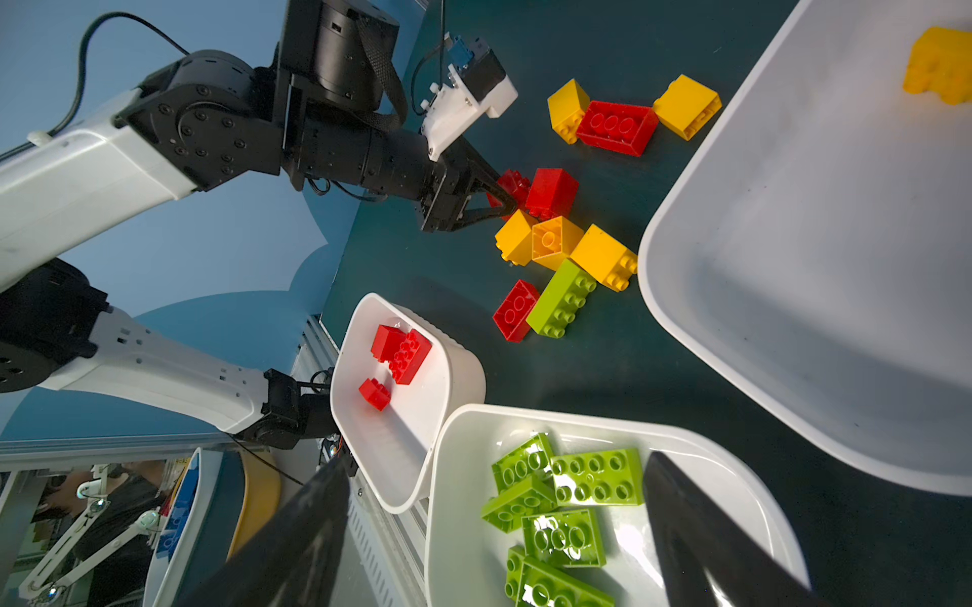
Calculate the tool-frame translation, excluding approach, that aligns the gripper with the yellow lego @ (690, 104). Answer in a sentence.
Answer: Lining up the fingers on the yellow lego @ (690, 104) means moving them 15.8 cm to the right and 8.2 cm up.
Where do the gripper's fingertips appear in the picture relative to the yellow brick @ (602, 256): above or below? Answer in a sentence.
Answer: In the picture, the gripper's fingertips are below the yellow brick @ (602, 256).
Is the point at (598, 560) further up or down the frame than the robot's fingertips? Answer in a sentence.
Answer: The point at (598, 560) is further down in the frame.
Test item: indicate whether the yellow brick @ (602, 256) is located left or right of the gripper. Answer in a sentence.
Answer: With respect to the fingers, the yellow brick @ (602, 256) is located on the right.
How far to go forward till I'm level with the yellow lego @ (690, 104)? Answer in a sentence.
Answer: Only counting the approach direction, the yellow lego @ (690, 104) is forward of the fingertip plane by 22.7 cm.
